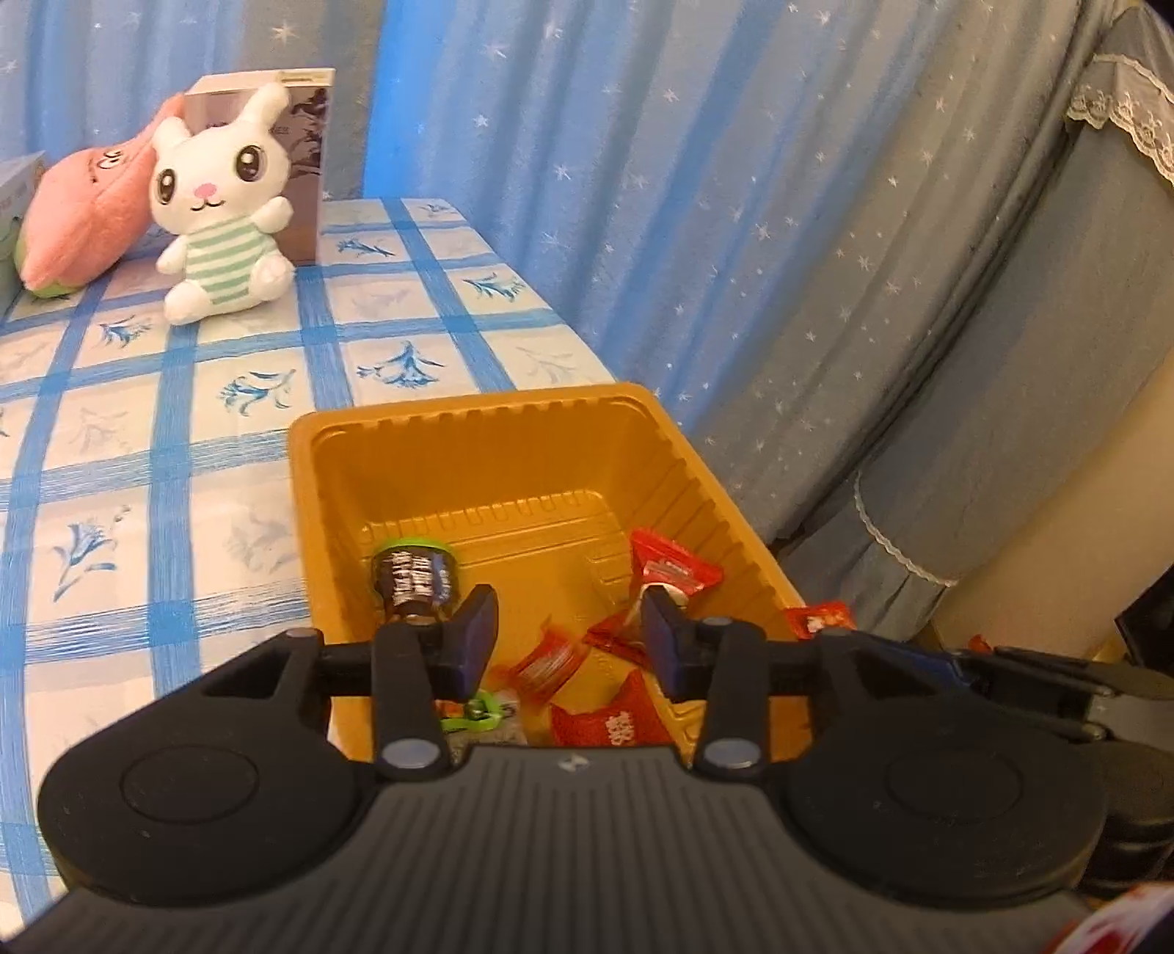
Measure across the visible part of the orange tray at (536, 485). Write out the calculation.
Real span ≈ 12.8 cm
Edges: (532, 391), (553, 618)
Apparent span = √((553 - 532)² + (618 - 391)²) = 228 px
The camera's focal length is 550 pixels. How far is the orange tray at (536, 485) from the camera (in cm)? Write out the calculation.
Distance from the camera = focal length · real span / apparent span = 550 · 12.8 / 228 = 30.9 cm
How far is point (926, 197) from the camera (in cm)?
79.5
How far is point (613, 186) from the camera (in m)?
0.69
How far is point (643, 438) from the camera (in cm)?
33.4
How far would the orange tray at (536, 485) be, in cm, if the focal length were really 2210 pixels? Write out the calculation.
Distance from the camera = focal length · real span / apparent span = 2210 · 12.8 / 228 = 124.1 cm
